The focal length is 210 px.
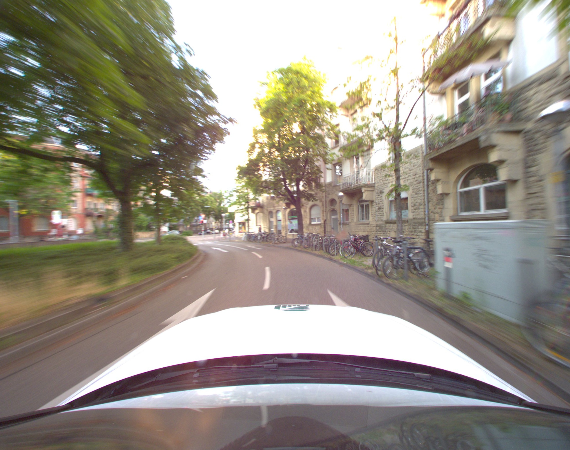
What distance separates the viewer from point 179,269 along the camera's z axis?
25.5 feet

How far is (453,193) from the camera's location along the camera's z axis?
9.66 meters

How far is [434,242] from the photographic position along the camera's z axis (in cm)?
483

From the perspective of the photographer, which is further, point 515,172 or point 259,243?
point 259,243

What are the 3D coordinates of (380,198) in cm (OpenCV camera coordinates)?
(630, -168, 1466)

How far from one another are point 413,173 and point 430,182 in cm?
117

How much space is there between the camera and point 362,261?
8.80 meters

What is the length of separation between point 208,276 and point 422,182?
11.4 m

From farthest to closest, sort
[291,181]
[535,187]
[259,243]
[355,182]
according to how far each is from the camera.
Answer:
[259,243], [291,181], [355,182], [535,187]

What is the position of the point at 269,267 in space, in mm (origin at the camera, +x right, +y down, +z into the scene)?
(-774, 1702, 8382)

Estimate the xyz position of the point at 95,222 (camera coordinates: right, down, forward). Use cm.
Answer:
(-4002, -31, 4422)

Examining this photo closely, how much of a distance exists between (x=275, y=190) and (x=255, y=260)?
11.8 m

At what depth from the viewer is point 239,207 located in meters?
27.5

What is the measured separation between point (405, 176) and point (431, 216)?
2.81 metres

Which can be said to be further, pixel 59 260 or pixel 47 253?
pixel 47 253

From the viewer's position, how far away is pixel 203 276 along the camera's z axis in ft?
24.1

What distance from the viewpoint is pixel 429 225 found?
11.1 metres

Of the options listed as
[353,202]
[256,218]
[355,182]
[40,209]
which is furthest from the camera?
[40,209]

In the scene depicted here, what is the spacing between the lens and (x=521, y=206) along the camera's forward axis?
22.8ft

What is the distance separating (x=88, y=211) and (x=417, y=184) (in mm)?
56375

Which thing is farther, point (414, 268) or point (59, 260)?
point (59, 260)

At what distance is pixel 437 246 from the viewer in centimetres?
476

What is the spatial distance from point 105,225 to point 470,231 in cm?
5687
